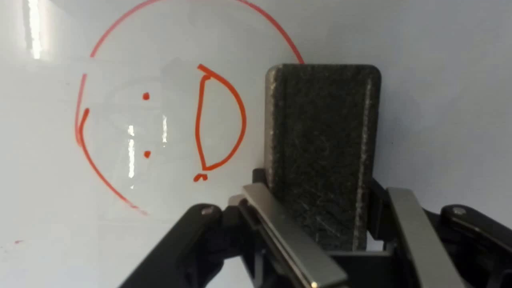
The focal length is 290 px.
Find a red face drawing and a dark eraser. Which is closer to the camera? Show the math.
Red face drawing: pixel (169, 115), depth ≈ 15.5 cm
Dark eraser: pixel (322, 96), depth ≈ 12.7 cm
Comparison: 12.7 < 15.5
Closer to the camera: dark eraser
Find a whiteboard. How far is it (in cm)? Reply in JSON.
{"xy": [134, 73], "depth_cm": 14.9}
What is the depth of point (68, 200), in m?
0.162
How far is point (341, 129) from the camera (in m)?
0.130
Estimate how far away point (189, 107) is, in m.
0.155
